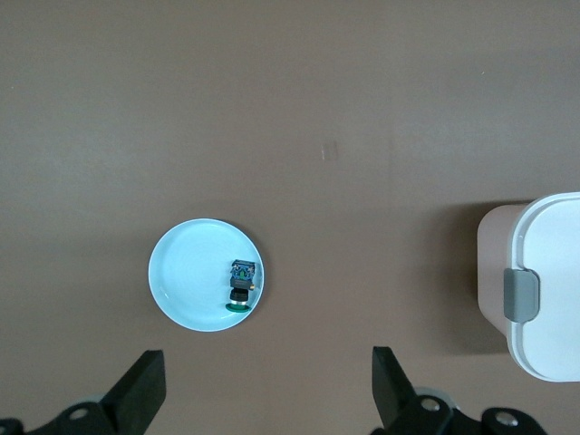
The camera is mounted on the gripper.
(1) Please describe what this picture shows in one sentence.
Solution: A small toy figure lies on a light blue plate on a plain greyish-brown surface, with a white lidded container at the right and dark gripper fingers along the bottom edge.
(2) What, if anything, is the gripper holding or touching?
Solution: Nothing.
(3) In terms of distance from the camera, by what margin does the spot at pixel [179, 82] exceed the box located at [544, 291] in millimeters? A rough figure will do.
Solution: 128 mm.
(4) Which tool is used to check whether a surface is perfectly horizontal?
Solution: A spirit level.
